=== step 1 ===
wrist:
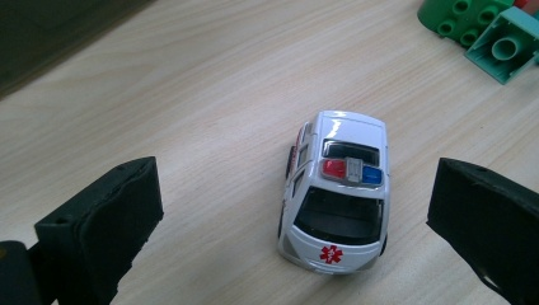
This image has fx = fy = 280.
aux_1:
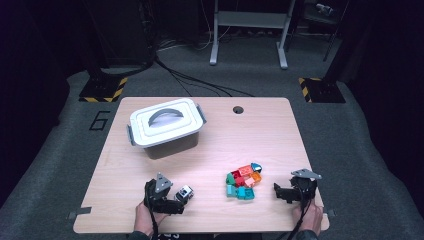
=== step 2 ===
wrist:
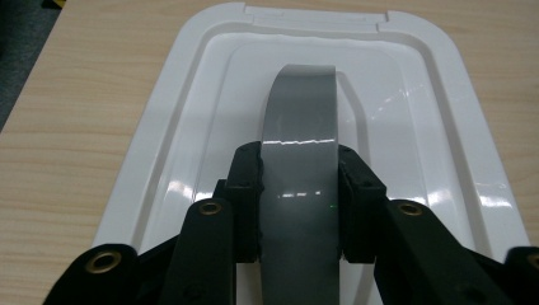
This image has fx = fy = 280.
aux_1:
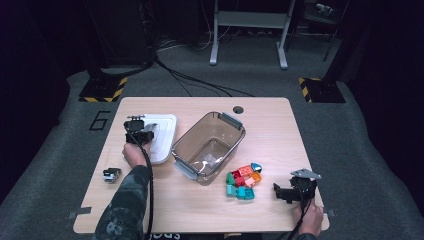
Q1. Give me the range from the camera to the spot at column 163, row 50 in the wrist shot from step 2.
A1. 21.6 cm

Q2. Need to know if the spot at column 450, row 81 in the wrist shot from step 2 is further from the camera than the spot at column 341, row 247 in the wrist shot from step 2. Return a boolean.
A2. true

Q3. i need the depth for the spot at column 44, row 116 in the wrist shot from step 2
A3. 19.1 cm

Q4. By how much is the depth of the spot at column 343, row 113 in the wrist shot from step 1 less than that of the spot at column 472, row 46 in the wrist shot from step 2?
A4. 11.0 cm

